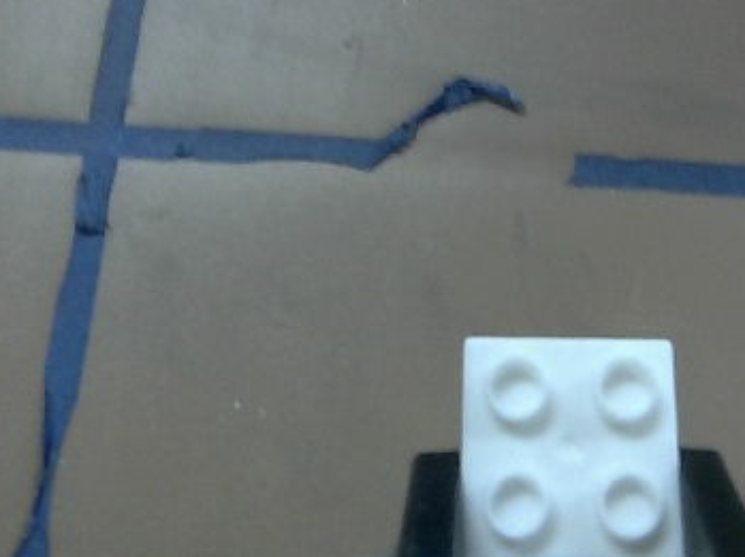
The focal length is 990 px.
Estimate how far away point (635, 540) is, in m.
0.143
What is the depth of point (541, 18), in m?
0.305
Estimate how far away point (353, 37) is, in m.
0.299
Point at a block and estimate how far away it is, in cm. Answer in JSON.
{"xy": [566, 417], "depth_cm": 15.0}
